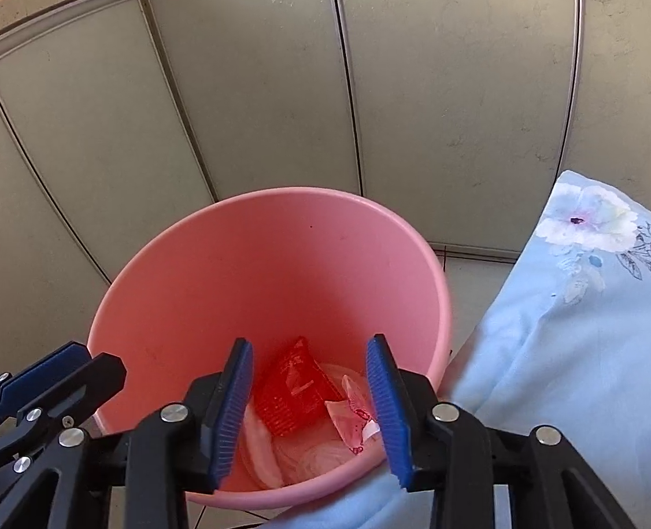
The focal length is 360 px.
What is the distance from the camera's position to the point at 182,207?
0.768m

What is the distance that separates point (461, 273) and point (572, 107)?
0.447 metres

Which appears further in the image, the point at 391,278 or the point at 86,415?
the point at 391,278

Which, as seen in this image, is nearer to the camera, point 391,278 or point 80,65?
point 391,278

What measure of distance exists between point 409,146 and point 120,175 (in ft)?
1.803

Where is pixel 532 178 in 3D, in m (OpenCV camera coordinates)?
(0.405, -0.163, 0.596)

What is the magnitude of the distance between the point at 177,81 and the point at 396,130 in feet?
1.550

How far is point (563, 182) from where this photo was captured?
0.239 m

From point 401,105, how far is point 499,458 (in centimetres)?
61.4

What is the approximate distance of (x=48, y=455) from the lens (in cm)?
5.2

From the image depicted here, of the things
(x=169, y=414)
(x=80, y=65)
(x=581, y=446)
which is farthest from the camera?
(x=80, y=65)

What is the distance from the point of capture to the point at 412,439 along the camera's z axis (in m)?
0.073

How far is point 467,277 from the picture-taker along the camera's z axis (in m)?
0.775

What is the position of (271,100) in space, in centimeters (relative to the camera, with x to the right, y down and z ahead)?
(-10.3, -31.9, 63.8)

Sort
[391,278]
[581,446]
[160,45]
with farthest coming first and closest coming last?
[160,45] > [391,278] > [581,446]

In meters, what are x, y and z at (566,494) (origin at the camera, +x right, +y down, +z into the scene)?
(0.053, 0.050, 0.051)

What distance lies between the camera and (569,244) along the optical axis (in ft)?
0.648

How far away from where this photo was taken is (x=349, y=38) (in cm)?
50.8

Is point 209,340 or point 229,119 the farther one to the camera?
point 229,119

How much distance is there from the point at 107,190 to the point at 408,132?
0.565 m

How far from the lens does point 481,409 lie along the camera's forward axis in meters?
0.143

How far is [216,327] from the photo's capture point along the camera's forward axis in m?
0.305

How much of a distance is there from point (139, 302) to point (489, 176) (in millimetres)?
631
